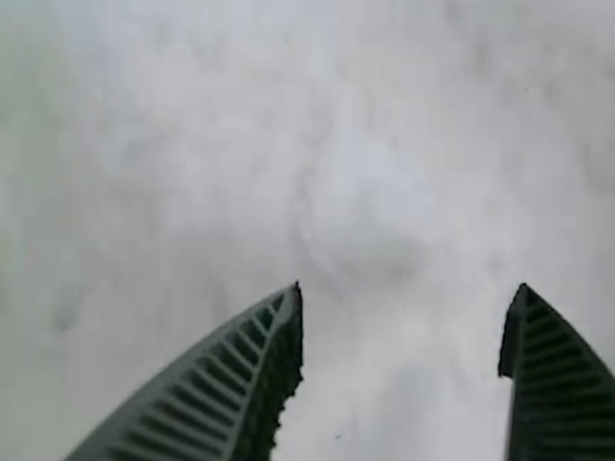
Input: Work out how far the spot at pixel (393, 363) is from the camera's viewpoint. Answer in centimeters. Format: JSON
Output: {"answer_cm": 14.6}
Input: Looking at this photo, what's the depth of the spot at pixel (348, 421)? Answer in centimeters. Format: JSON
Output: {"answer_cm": 14.9}
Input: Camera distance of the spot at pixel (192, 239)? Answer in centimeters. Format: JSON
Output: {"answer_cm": 15.1}
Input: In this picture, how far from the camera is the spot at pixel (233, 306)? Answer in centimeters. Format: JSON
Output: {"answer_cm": 15.1}
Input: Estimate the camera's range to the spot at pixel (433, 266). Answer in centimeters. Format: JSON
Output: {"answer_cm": 14.3}
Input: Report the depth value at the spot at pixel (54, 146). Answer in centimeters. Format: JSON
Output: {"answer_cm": 15.5}
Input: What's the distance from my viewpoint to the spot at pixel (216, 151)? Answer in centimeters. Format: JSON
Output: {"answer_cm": 14.8}
